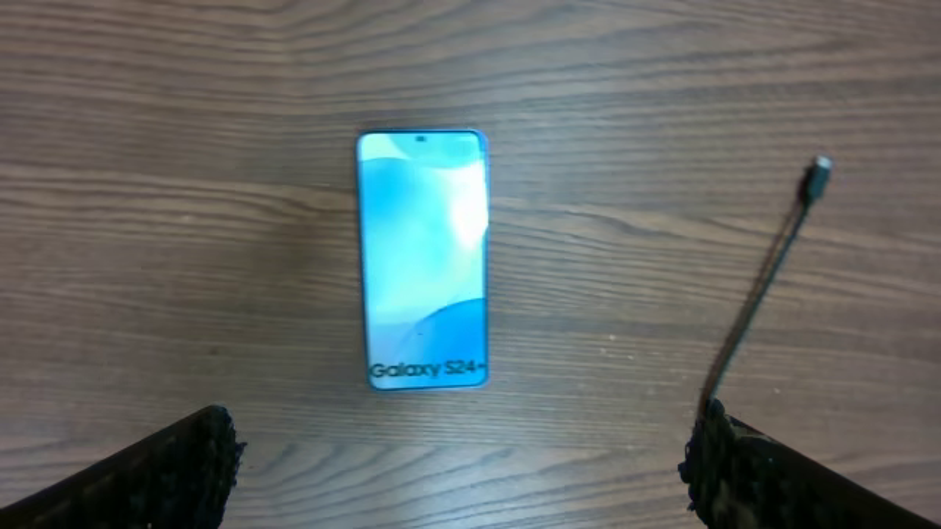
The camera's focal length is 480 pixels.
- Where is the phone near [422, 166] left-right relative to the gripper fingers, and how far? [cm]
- left by 2.8 cm
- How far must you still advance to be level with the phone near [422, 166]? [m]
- 0.206 m
